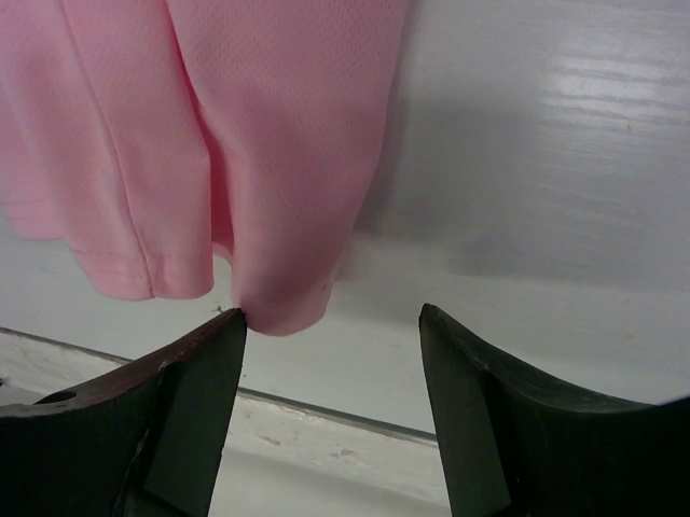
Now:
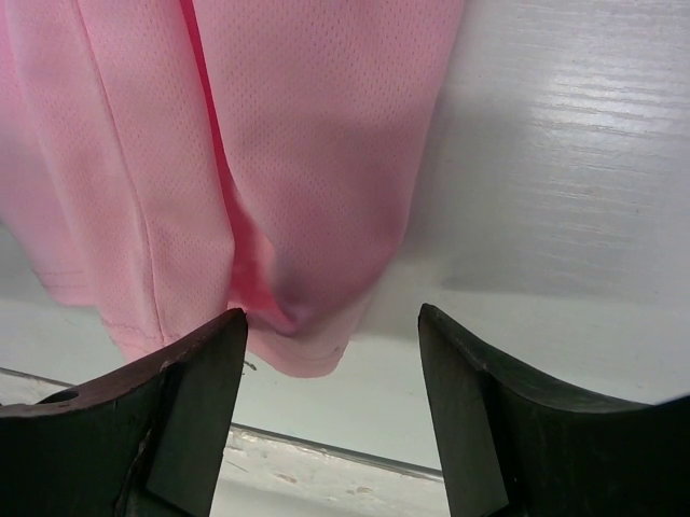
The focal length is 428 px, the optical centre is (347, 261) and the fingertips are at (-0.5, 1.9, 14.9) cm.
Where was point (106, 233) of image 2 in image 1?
[70, 150]
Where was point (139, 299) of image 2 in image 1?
[114, 222]
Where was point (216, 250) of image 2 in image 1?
[192, 168]
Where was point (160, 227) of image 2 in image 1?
[129, 144]
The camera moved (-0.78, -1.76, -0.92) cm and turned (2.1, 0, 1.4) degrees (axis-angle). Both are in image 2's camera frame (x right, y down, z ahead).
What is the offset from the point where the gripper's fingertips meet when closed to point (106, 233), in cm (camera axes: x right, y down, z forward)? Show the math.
Match in image 1: (70, 150)
Lens distortion: small
Without the rotation = (70, 150) rotated by (-2.1, 0, -1.4) degrees = (70, 173)
Shift in y = 173 - 233 = -60 px
Pixels from centre = 173 - 261 = -88 px
Depth = (focal length * move down - pixels from centre * move ahead) / shift = (428 * (-1.76) - (-88) * (-0.92)) / (-60) = (-753.28 - 80.96) / (-60) = -834.24 / (-60) = 13.9 cm
Right of the camera = (x - centre x) * depth / focal length = (106 - 347) * 13.9 / 428 = -7.8 cm
Down from the camera = (y - centre y) * depth / focal length = (233 - 261) * 13.9 / 428 = -0.9 cm
Offset = (right, down, depth) - fingertips = (-7.8, -0.9, 13.9) - (-0.5, 1.9, 14.9) = (-7.3, -2.8, -1.0) cm
Between the fingers? no
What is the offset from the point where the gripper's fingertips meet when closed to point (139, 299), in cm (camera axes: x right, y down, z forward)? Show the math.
Match in image 1: (114, 222)
Lens distortion: small
Without the rotation = (114, 222) rotated by (-2.1, 0, -1.4) degrees = (114, 243)
Shift in y = 243 - 299 = -56 px
Pixels from centre = 243 - 261 = -18 px
Depth = (focal length * move down - pixels from centre * move ahead) / shift = (428 * (-1.76) - (-18) * (-0.92)) / (-56) = (-753.28 - 16.56) / (-56) = -769.84 / (-56) = 13.7 cm
Right of the camera = (x - centre x) * depth / focal length = (139 - 347) * 13.7 / 428 = -6.7 cm
Down from the camera = (y - centre y) * depth / focal length = (299 - 261) * 13.7 / 428 = 1.2 cm
Offset = (right, down, depth) - fingertips = (-6.7, 1.2, 13.7) - (-0.5, 1.9, 14.9) = (-6.2, -0.7, -1.2) cm
Between the fingers? no
